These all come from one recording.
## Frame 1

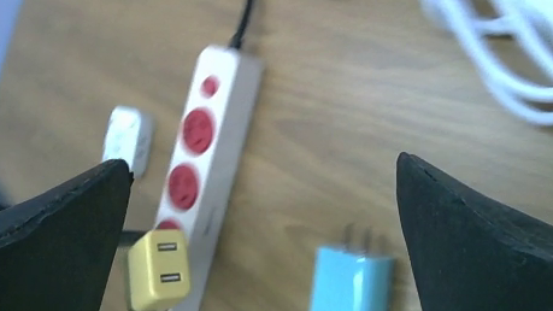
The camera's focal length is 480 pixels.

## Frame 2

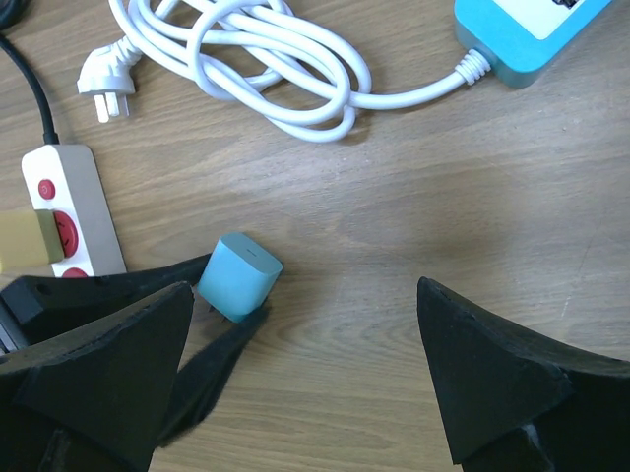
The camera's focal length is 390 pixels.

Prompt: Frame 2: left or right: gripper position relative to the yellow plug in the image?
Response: right

